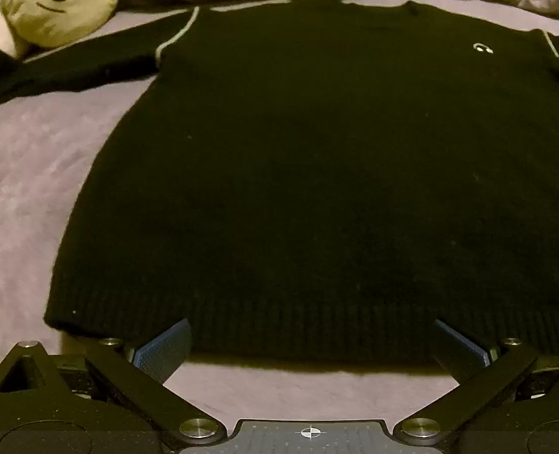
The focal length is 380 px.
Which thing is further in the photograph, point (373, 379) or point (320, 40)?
point (320, 40)

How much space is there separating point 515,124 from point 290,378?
0.328 metres

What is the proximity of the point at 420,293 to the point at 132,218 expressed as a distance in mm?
212

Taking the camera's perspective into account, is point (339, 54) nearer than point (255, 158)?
No

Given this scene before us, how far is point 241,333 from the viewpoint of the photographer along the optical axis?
0.737 ft

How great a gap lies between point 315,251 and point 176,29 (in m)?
0.452

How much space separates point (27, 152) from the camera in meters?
0.367

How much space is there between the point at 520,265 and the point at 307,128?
21.0cm

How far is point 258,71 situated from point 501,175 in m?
0.280

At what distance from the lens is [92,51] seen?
0.489 m

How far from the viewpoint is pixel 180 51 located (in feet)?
1.430

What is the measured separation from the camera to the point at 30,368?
7.2 cm

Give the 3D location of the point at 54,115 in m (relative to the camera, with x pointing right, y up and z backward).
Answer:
(-0.296, 0.144, -0.414)

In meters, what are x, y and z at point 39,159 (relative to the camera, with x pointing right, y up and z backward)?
(-0.269, 0.075, -0.355)

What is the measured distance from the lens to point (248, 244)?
0.258 metres

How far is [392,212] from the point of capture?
10.36 inches

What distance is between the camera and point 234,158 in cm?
30.8

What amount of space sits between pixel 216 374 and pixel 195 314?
0.133ft

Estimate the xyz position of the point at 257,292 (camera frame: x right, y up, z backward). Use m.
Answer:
(-0.014, -0.042, -0.238)

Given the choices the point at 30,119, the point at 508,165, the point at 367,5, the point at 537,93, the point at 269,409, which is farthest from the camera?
the point at 367,5

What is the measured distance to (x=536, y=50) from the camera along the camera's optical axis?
432mm

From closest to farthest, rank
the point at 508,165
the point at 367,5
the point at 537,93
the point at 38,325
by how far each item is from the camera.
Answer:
the point at 38,325 < the point at 508,165 < the point at 537,93 < the point at 367,5
